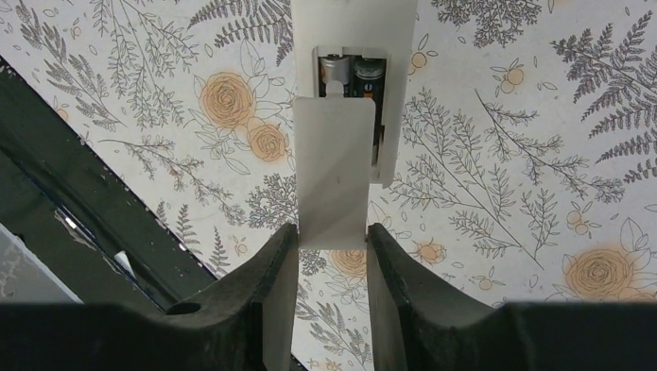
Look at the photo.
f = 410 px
Input: Depth of pixel (458, 43) from the viewer in centimetres? Roughly is fine.
Output: 25 centimeters
Input: What is the depth value of the remote at (355, 15) in centimetres? Roughly is fine.
Output: 11 centimeters
Input: closer one? the white battery cover at (335, 171) / pixel (577, 295)
Output: the white battery cover at (335, 171)
Input: Answer this for the image: pixel (285, 136) closer to the camera than pixel (349, 44)? Yes or no?
Output: no
Input: Taking 13 centimeters as the threshold, is pixel (414, 224) beyond it from the camera? Yes or no?
Output: yes
Input: how far away is the white battery cover at (335, 171) from pixel (458, 43)
I need it in centimetres. Roughly is fine.
Output: 17 centimeters
